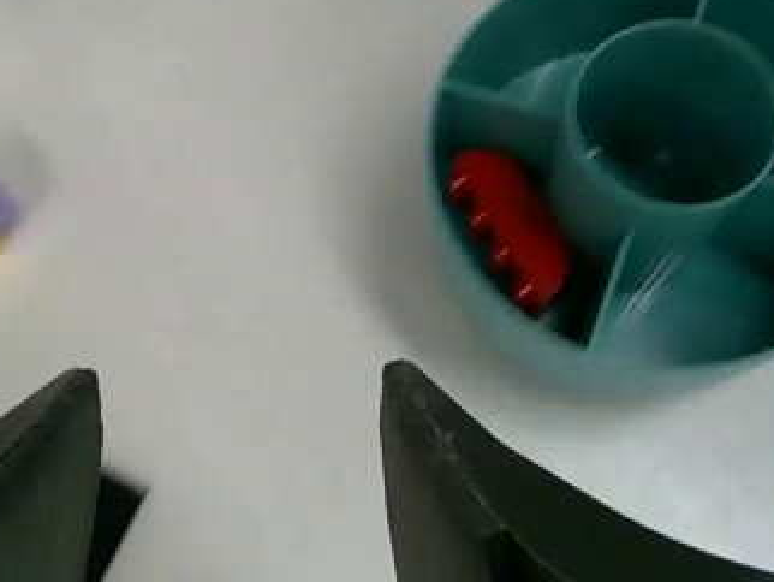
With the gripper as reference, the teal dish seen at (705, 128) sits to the right.
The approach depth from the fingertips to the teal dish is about 16.1 centimetres.
